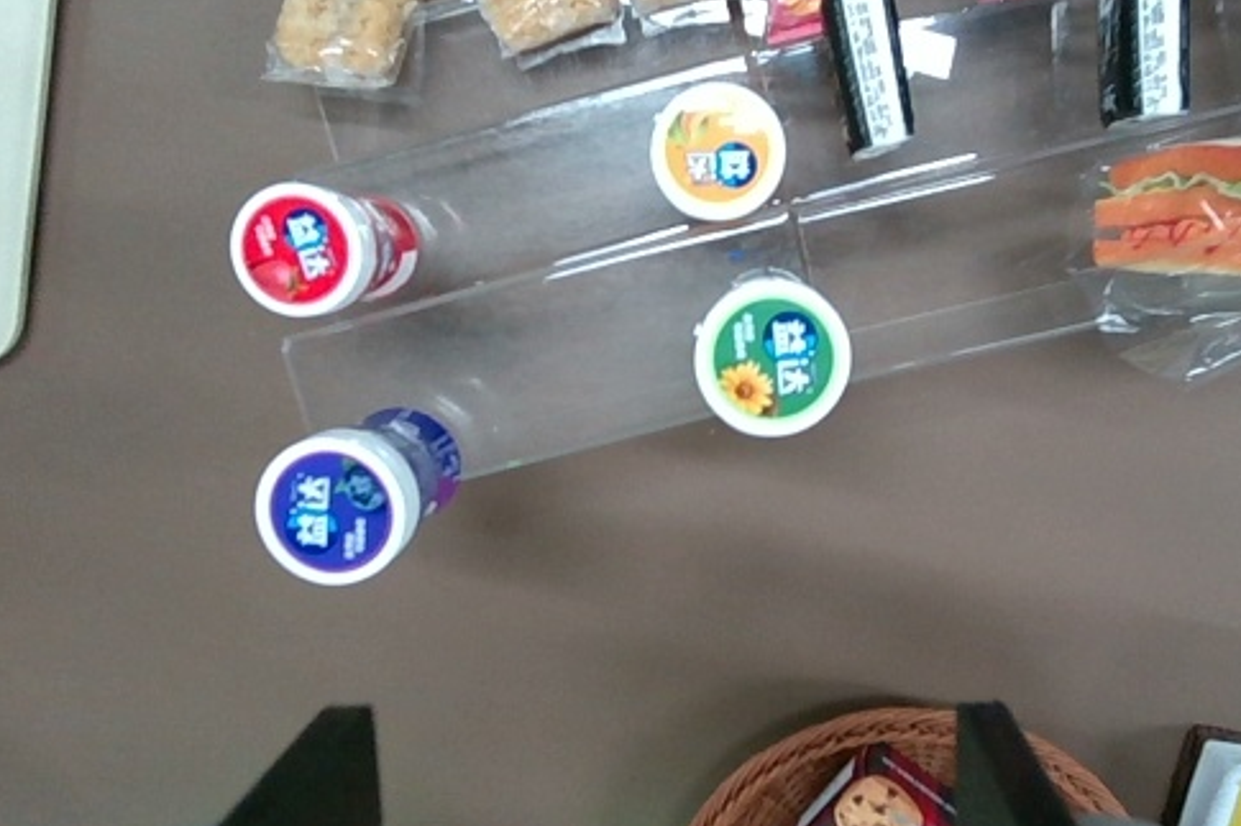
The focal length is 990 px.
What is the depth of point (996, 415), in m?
0.580
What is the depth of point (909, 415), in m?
0.580
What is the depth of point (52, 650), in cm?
60.4
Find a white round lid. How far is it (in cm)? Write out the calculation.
Position in the image: (717, 154)
Edges: (719, 83), (719, 221)
Apparent size = 221 − 83 = 138 px
Actual size ≈ 5.5 cm
Depth = focal length × actual size ÷ apparent size = 990 × 5.5 ÷ 138 = 39.5 cm
